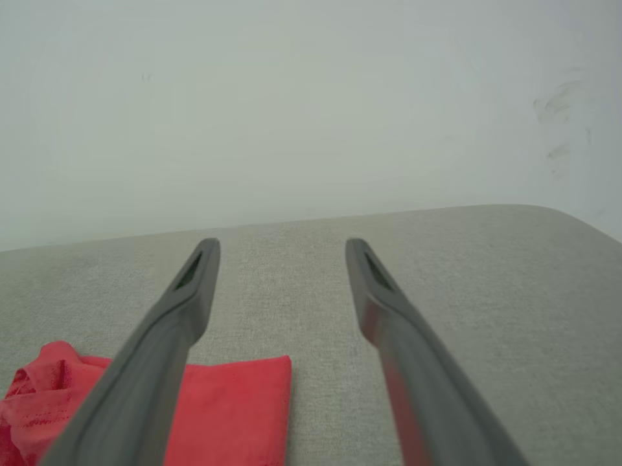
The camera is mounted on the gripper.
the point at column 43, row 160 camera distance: 24.9 inches.
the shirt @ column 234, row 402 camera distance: 8.2 inches.
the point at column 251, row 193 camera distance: 26.2 inches.
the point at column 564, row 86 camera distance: 22.9 inches.
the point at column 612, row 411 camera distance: 8.3 inches.
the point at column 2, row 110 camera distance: 23.0 inches.
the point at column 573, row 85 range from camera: 22.9 inches.
